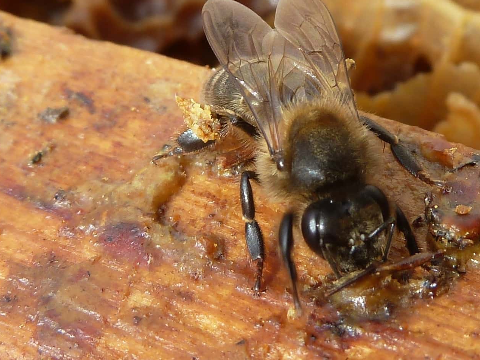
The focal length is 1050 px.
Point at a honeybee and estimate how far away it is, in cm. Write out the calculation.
Location: (301, 134)
Endpoints: (233, 1), (359, 275)
Apparent span = √((359 - 233)² + (275 - 1)²) = 302 px
Physical span ≈ 1.2 cm
Distance from the camera = focal length · physical span / apparent span = 1050 · 1.2 / 302 = 4.2 cm
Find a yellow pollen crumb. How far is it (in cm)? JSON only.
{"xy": [199, 119], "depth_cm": 4.2}
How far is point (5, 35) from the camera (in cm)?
4.8
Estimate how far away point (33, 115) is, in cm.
4.5
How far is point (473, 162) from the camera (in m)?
0.04
